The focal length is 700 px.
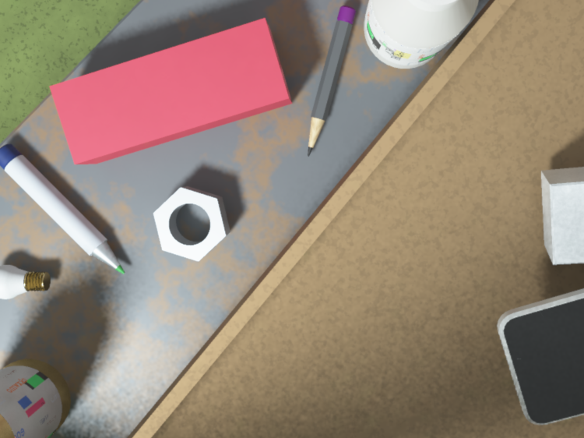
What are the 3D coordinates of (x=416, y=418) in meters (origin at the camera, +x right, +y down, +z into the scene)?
(0.077, 0.123, 0.433)

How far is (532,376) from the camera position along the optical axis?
1.242ft

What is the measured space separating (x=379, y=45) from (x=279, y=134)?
0.272 ft

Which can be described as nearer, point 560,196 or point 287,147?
point 560,196

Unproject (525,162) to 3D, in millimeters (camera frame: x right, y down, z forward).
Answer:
(138, -34, 417)

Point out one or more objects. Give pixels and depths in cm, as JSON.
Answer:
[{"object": "block", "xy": [171, 93], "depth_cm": 39.1}, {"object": "pencil", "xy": [331, 72], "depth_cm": 41.3}, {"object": "bulb", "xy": [16, 281], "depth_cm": 42.5}, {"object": "marker", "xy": [56, 205], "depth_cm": 42.3}]

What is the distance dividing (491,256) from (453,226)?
2.9 cm

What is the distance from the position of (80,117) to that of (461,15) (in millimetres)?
212

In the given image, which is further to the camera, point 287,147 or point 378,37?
point 287,147

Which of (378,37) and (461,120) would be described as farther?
(461,120)

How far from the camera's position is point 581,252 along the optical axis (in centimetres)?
37.6

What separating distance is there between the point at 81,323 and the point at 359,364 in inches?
6.91

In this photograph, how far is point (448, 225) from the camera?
16.63 inches

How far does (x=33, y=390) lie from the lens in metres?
0.41

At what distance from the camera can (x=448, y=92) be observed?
0.42 meters

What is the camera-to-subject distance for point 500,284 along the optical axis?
42.4 cm

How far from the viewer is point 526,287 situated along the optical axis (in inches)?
16.65

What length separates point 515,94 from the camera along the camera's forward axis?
414 mm
